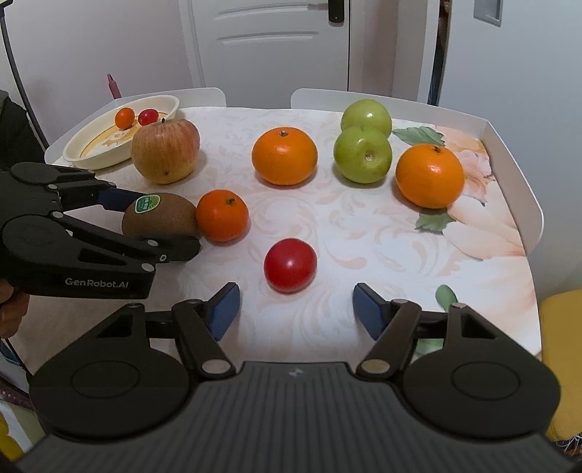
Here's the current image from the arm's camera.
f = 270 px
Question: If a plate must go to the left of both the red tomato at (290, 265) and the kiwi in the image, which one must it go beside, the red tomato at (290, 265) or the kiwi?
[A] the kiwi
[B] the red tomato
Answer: A

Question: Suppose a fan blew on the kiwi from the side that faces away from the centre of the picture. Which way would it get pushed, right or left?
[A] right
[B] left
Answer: A

